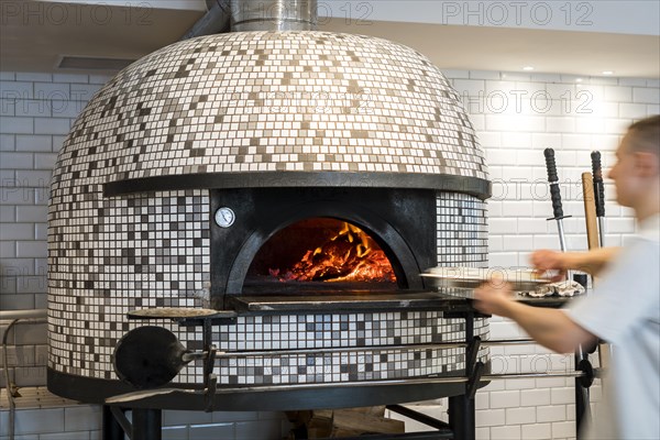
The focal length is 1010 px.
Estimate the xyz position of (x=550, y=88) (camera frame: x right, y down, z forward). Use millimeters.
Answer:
(1097, -654, 5027)

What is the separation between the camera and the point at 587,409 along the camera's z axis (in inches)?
140

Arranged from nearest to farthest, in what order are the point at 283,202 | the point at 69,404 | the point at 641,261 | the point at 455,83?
1. the point at 641,261
2. the point at 283,202
3. the point at 69,404
4. the point at 455,83

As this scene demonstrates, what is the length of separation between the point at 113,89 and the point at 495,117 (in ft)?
7.30

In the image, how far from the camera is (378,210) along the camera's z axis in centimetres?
317

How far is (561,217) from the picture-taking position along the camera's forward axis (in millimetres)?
4008

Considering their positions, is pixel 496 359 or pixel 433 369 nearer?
pixel 433 369

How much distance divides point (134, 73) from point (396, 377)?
4.31 feet

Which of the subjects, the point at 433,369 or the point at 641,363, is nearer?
the point at 641,363

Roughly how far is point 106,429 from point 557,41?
2.45 m

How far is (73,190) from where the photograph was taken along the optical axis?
328 cm

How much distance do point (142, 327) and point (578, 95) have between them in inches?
121

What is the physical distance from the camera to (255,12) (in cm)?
348

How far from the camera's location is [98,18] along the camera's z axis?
3.70m

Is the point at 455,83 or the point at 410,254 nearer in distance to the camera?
the point at 410,254

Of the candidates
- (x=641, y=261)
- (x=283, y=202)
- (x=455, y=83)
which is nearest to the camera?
(x=641, y=261)

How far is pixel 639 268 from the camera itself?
1659mm

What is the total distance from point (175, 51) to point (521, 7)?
149cm

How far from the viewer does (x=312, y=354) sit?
2965 mm

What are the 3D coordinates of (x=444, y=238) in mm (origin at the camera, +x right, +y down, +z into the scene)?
(372, 59, 3268)

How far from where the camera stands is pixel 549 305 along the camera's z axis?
2.84m

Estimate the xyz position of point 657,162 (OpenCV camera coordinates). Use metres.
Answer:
(0.58, -0.10, 1.78)

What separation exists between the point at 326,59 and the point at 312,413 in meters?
1.60
